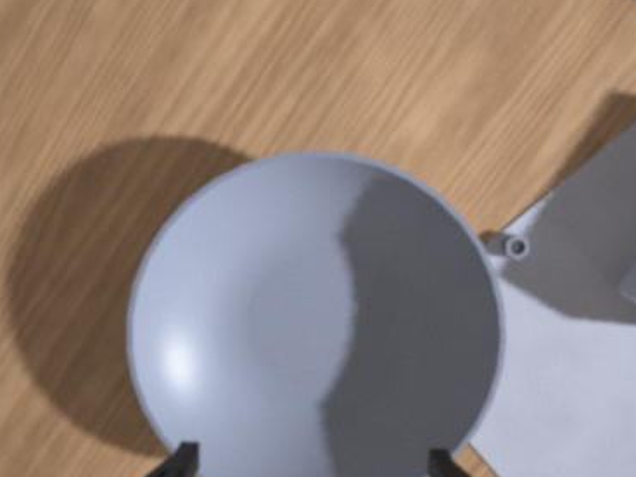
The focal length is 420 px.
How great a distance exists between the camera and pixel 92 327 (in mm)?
250

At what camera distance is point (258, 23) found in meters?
0.23

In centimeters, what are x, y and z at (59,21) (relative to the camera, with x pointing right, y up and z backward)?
(-14.2, 11.9, -23.1)

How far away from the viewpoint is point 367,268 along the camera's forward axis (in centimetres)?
24.3

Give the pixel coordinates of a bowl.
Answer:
(317, 332)

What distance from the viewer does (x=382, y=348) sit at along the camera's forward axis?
0.814 feet

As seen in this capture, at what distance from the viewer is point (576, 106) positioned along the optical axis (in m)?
0.24

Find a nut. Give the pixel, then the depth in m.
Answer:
(521, 249), 0.244 m

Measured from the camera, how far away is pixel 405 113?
0.784 feet

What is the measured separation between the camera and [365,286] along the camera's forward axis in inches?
9.61

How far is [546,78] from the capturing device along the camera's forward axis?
238 mm
